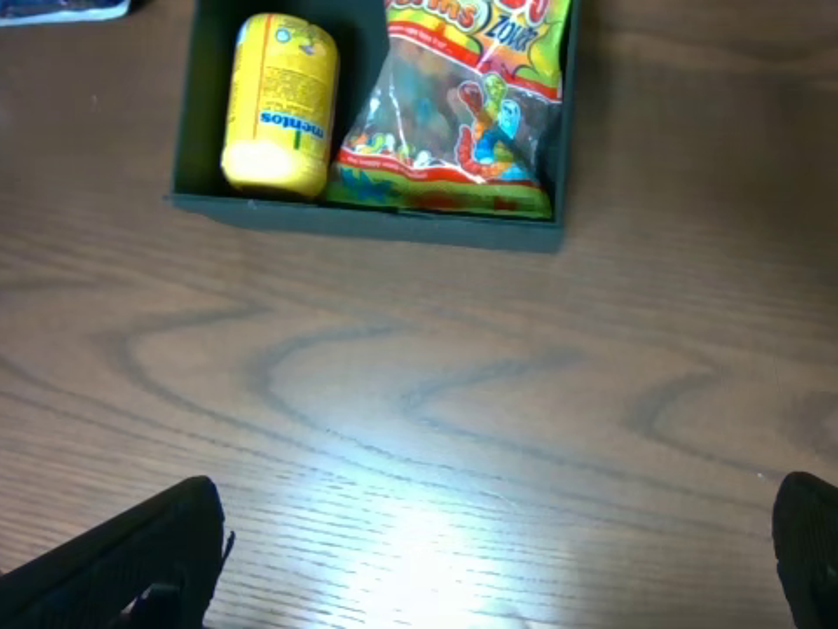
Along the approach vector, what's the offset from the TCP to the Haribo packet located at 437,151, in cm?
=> 24.9 cm in the pointing direction.
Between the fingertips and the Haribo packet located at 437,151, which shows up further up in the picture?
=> In the picture, the Haribo packet located at 437,151 appears further up.
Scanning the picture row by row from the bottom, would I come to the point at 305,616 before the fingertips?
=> Yes.
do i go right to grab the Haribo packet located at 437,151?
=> No
